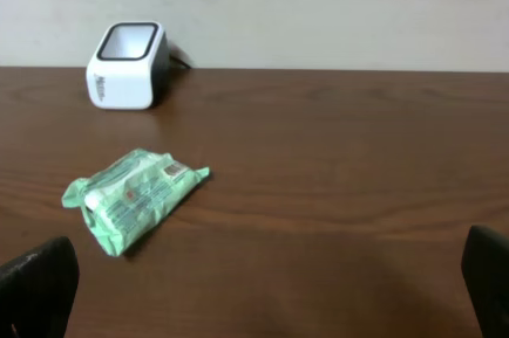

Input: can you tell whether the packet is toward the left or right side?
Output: left
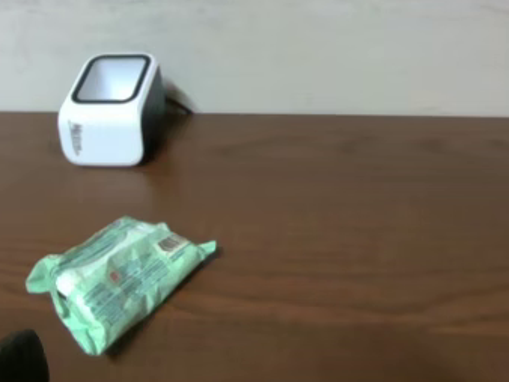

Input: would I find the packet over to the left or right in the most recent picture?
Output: left
